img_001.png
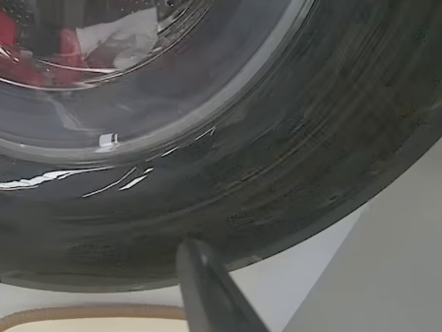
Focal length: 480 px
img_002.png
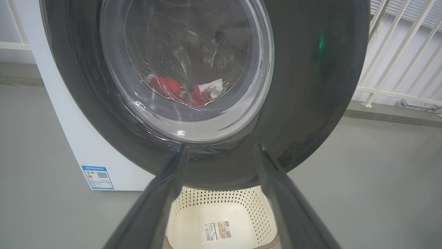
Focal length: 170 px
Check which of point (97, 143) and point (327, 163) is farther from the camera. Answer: Point (327, 163)
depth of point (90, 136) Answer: About 412mm
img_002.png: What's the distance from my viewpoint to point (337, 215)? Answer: About 582mm
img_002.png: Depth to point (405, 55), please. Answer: About 1093mm
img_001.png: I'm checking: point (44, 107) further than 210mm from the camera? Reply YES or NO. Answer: YES
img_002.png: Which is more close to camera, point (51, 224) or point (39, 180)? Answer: Point (51, 224)
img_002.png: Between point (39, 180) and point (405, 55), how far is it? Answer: About 2113mm
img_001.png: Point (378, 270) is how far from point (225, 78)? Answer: About 606mm
